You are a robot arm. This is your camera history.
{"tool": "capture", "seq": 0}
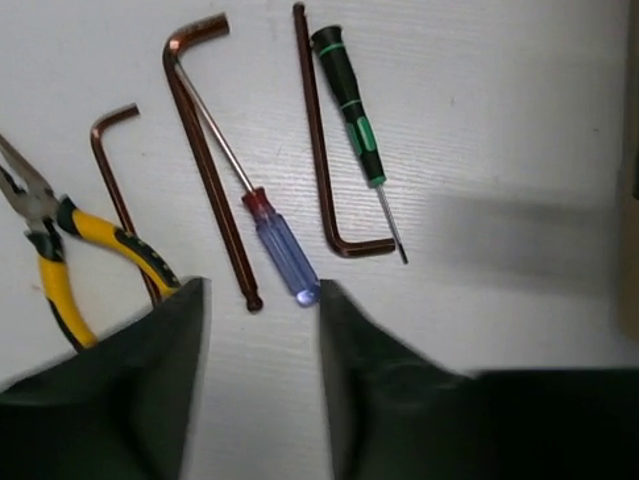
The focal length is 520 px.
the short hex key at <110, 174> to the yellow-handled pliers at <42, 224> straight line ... 4.8 centimetres
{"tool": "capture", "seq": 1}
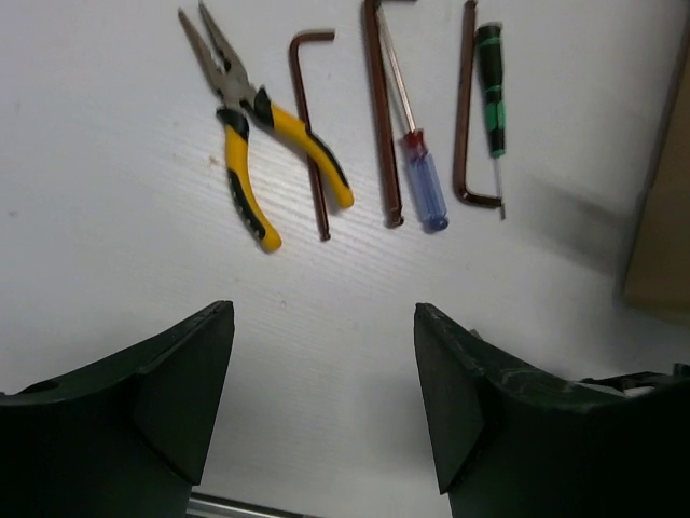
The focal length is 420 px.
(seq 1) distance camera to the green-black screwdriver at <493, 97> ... 32.2 centimetres
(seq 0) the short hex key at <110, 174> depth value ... 30.2 centimetres
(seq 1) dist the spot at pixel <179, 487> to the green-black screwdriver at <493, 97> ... 32.6 centimetres
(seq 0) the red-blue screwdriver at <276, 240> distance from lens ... 30.0 centimetres
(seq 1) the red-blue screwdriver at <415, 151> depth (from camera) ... 30.5 centimetres
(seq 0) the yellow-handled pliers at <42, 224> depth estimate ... 28.8 centimetres
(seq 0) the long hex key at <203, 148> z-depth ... 30.4 centimetres
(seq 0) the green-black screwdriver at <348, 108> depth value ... 30.8 centimetres
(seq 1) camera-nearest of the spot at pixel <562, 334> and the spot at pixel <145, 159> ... the spot at pixel <145, 159>
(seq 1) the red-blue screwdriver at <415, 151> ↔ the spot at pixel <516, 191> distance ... 9.6 centimetres
